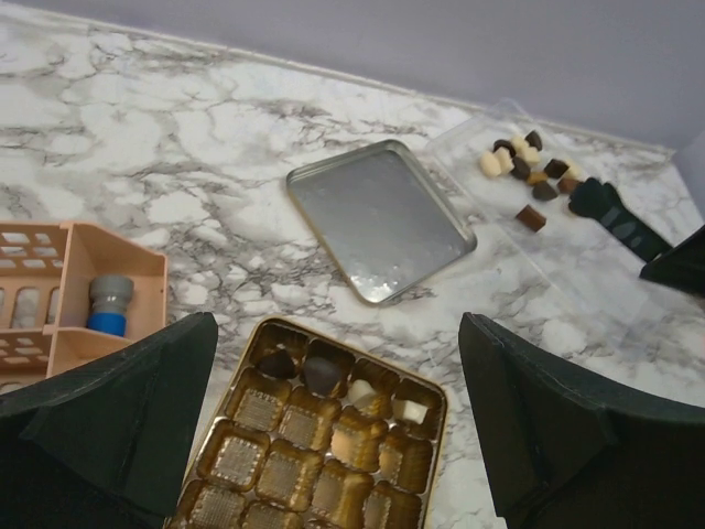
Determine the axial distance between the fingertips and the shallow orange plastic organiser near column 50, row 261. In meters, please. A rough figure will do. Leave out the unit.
0.15
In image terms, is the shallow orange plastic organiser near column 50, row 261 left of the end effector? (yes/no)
Yes
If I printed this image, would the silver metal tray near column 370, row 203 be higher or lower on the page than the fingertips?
Higher
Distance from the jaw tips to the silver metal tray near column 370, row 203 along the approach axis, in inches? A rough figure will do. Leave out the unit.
12
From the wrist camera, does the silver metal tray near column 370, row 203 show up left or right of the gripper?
right
